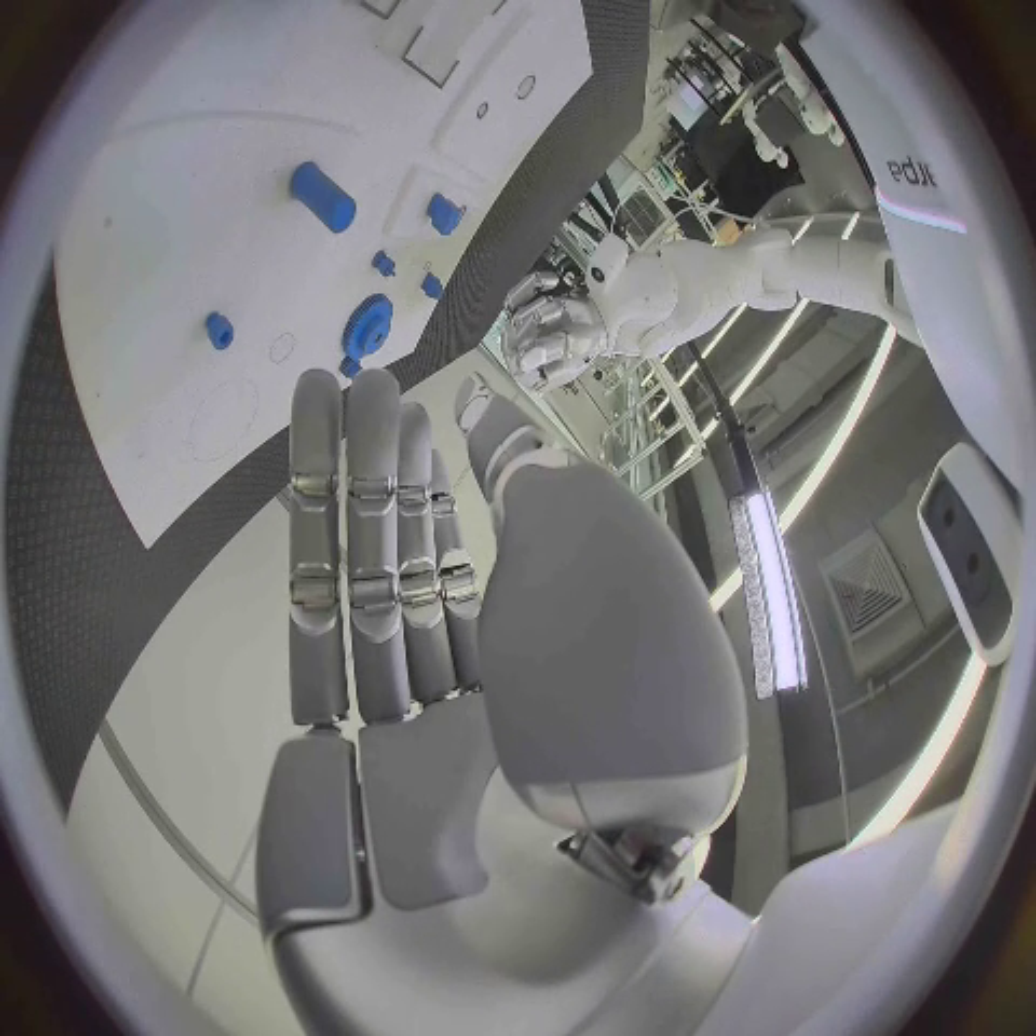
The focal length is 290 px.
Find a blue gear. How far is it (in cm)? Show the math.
Pixel: (367, 324)
Endpoints: (344, 374), (383, 297)
Apparent size = √((383 - 344)² + (374 - 297)²) = 86 px
Actual size ≈ 7.8 cm
Depth = focal length × actual size / apparent size = 290 × 7.8 / 86 = 26.3 cm
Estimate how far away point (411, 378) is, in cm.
52.6
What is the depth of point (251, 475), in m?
0.236
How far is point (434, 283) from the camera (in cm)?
29.9
